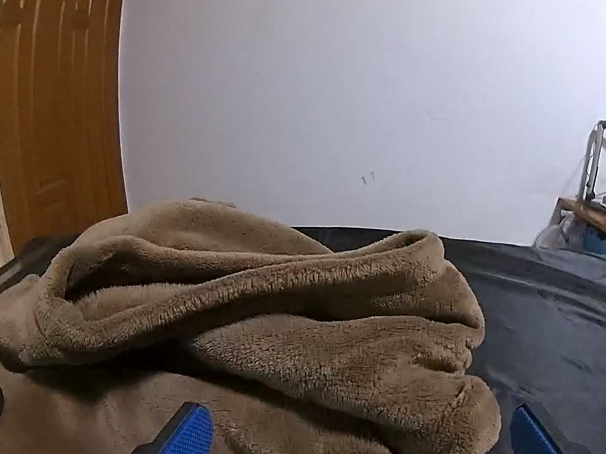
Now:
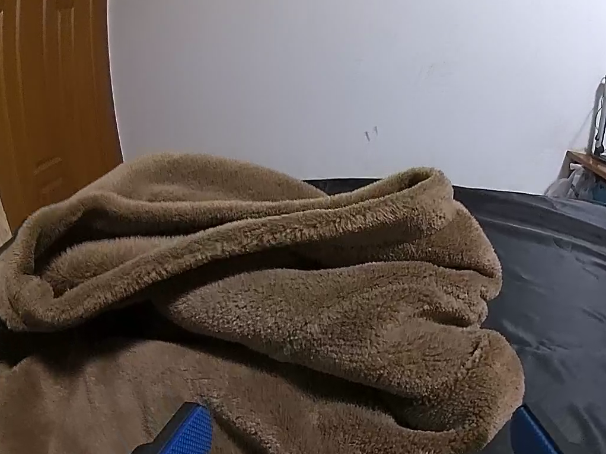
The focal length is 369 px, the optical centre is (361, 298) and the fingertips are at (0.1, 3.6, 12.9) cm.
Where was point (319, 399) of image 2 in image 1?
[325, 431]
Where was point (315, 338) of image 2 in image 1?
[327, 379]
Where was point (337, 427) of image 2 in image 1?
out of view
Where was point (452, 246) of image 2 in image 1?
[443, 297]
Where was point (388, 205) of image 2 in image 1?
[389, 258]
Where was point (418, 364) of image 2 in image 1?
[412, 403]
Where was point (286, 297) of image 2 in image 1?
[303, 344]
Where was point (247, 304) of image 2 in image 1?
[269, 348]
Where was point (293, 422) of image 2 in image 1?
[302, 450]
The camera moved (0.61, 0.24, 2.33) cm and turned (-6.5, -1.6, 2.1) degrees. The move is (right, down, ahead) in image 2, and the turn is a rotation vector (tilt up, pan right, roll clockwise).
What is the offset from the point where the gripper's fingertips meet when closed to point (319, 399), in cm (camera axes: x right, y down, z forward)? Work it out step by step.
Same point in image 1: (325, 431)
Lens distortion: small
Corrected for the turn = (325, 431) rotated by (6.5, 1.6, -2.1) degrees = (340, 386)
Shift in x = 340 - 319 = 21 px
Pixels from centre = 340 - 361 = -21 px
Depth = (focal length * move right - pixels from centre * move ahead) / shift = (369 * 0.61 - (-21) * 2.33) / 21 = (225.09 - (-48.93)) / 21 = 274.02 / 21 = 13.0 cm
Right of the camera = (x - centre x) * depth / focal length = (319 - 361) * 13.0 / 369 = -1.5 cm
Down from the camera = (y - centre y) * depth / focal length = (399 - 298) * 13.0 / 369 = 3.6 cm
From the fingertips = (right, down, depth) - fingertips = (-1.5, 3.6, 13.0) - (0.1, 3.6, 12.9) = (-1.6, 0.0, 0.1) cm
Would the fingertips close on that exact spot? yes
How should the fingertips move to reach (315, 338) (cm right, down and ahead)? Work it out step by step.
Same point in image 1: (327, 379)
Lens distortion: small
Corrected for the turn = (327, 379) rotated by (6.5, 1.6, -2.1) degrees = (340, 337)
Shift in x = 340 - 315 = 25 px
Pixels from centre = 340 - 361 = -21 px
Depth = (focal length * move right - pixels from centre * move ahead) / shift = (369 * 0.61 - (-21) * 2.33) / 25 = (225.09 - (-48.93)) / 25 = 274.02 / 25 = 11.0 cm
Right of the camera = (x - centre x) * depth / focal length = (315 - 361) * 11.0 / 369 = -1.4 cm
Down from the camera = (y - centre y) * depth / focal length = (338 - 298) * 11.0 / 369 = 1.2 cm
From the fingertips = (right, down, depth) - fingertips = (-1.4, 1.2, 11.0) - (0.1, 3.6, 12.9) = (-1.5, -2.4, -1.9) cm
Would the fingertips close on that exact spot? no
